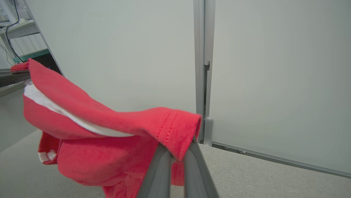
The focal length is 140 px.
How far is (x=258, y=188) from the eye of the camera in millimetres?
264

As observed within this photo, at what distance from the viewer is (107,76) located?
0.802 m

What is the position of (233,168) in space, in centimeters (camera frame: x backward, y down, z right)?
(-31.2, 13.5, 13.5)

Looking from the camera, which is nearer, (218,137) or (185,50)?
(185,50)

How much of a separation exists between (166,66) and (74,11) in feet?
1.793

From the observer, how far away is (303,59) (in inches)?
15.79

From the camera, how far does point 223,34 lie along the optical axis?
456 mm

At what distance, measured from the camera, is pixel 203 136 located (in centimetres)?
72.8

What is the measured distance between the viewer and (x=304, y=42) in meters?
0.380

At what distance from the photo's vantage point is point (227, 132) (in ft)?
2.187

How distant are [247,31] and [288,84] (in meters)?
0.227

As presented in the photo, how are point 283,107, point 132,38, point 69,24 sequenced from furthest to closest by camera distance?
1. point 69,24
2. point 132,38
3. point 283,107

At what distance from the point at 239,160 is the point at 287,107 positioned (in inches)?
13.21

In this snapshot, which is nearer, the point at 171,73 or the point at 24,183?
the point at 24,183

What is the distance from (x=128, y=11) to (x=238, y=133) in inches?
28.23

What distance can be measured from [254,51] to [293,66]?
0.131 metres

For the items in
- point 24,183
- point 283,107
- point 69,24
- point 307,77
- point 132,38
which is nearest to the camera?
point 24,183

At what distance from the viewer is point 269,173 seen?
29.5cm

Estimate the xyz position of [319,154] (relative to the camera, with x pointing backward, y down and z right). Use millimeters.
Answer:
(-536, 187, 604)

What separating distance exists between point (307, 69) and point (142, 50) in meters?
0.614

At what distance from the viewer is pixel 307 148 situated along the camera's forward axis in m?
0.544

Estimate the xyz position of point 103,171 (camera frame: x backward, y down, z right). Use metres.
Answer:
(-0.143, 0.065, -0.077)

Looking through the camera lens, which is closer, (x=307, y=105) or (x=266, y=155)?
(x=307, y=105)
